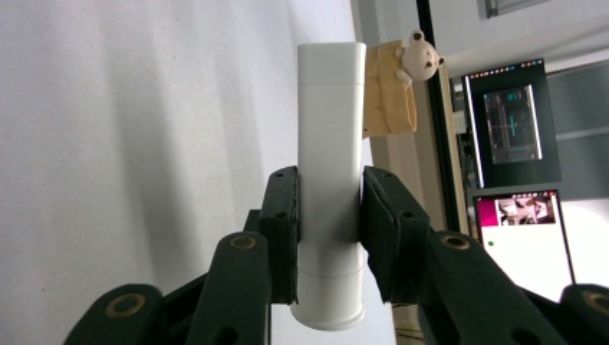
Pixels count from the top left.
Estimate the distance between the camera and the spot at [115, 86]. Around 109 mm.
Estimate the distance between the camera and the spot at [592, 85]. Around 1503 mm.
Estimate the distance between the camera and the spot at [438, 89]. Around 1066 mm.
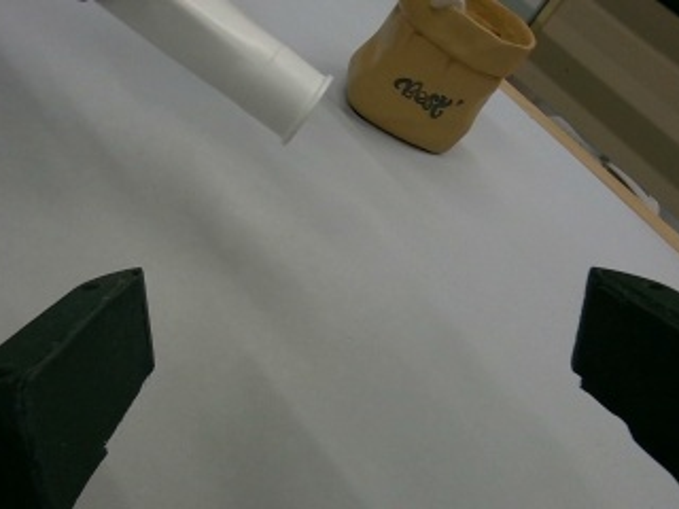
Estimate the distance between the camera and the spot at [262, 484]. Around 132 mm.
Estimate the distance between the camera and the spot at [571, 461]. Around 187 mm.
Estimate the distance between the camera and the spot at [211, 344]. Around 150 mm.
